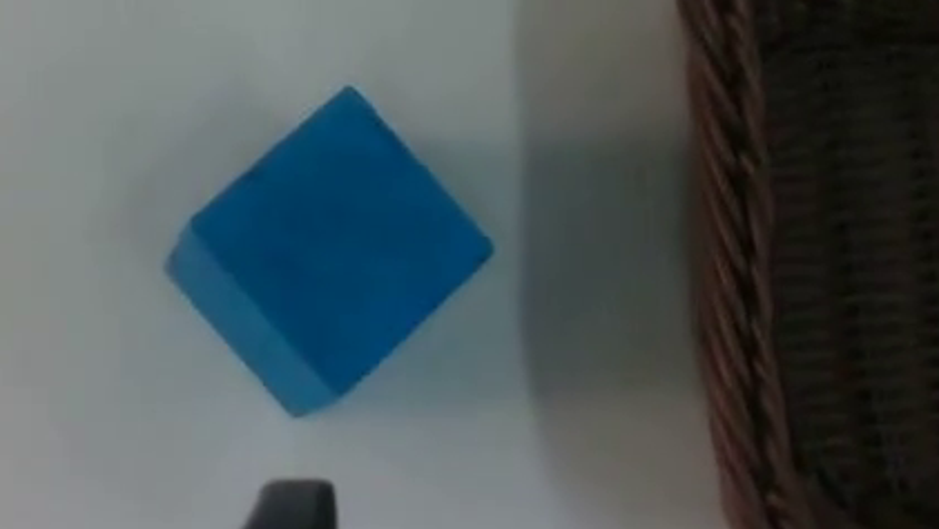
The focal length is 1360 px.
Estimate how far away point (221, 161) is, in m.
0.34
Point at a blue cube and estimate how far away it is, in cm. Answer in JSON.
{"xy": [333, 248], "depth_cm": 29.0}
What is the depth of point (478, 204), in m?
0.35
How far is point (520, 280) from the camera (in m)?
0.35
